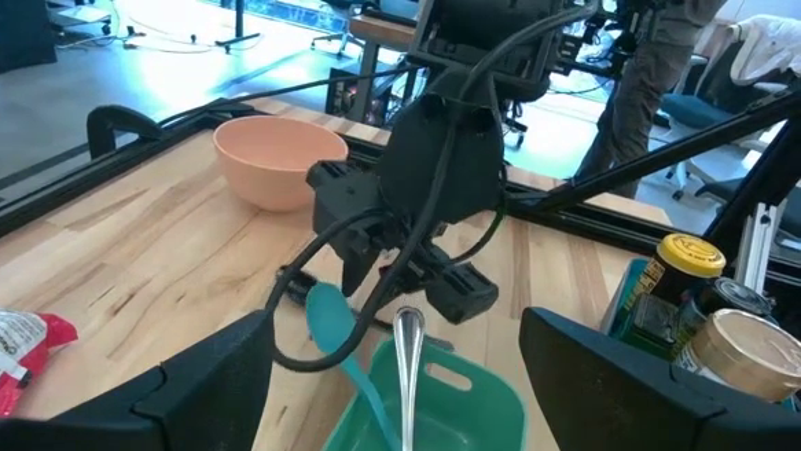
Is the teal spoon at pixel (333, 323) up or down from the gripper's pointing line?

Down

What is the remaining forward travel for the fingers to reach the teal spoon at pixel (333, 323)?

17.5 cm

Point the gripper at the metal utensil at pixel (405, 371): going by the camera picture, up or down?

Down

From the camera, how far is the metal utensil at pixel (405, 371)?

29.2 cm

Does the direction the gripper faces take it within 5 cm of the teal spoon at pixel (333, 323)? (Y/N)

N

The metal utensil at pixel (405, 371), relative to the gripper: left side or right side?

Right

